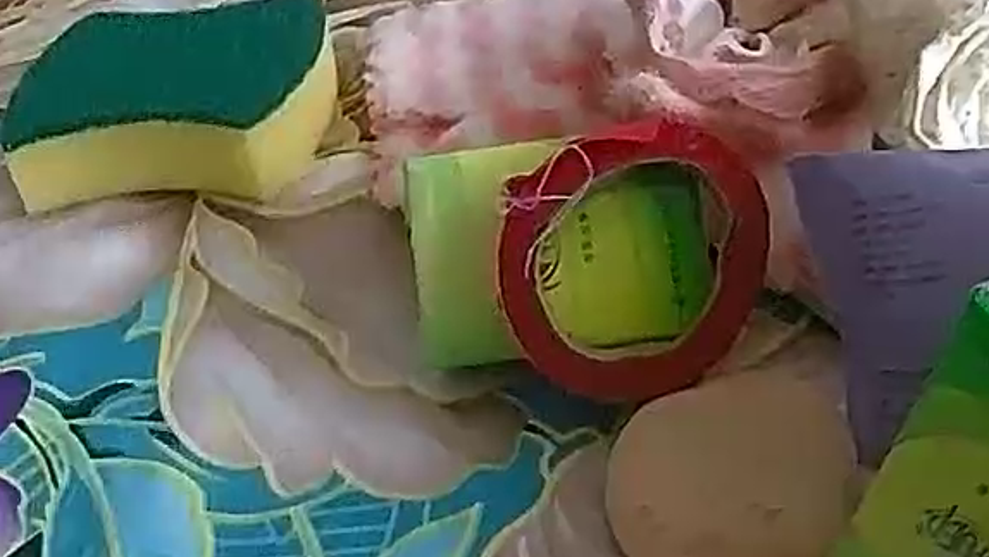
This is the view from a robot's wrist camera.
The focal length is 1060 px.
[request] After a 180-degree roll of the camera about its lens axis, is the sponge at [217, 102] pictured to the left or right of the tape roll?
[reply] right
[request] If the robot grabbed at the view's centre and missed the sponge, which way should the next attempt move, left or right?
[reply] left
